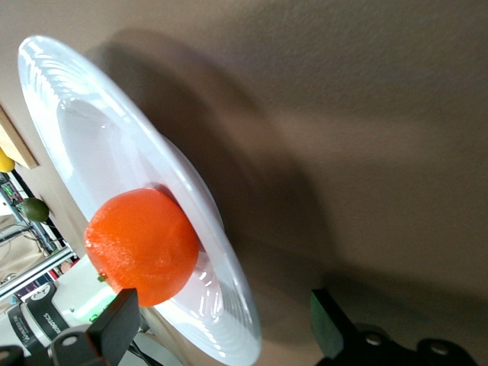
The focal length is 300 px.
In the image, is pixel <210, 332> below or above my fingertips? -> below
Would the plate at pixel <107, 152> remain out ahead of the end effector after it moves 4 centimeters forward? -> yep
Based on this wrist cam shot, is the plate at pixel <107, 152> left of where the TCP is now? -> yep
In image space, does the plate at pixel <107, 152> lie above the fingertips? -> yep
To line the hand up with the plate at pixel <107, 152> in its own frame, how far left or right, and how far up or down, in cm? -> 8.7 centimeters left / 7.7 centimeters up
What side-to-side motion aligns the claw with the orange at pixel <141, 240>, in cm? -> 4.7 centimeters left
